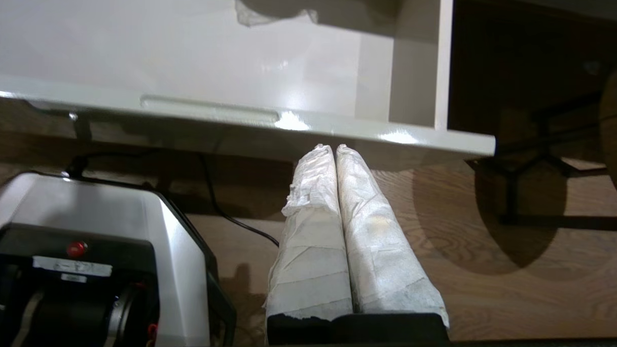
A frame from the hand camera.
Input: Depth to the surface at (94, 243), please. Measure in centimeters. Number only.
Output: 58.8
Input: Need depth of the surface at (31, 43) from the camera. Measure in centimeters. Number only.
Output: 45.1
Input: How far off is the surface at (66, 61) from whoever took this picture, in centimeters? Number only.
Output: 45.6
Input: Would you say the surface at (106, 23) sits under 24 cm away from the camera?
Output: No.
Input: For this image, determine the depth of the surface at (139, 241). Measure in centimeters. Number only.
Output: 59.7
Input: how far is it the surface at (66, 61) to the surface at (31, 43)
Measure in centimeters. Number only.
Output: 5.1
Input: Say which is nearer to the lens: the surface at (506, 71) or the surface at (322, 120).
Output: surface at (322, 120)
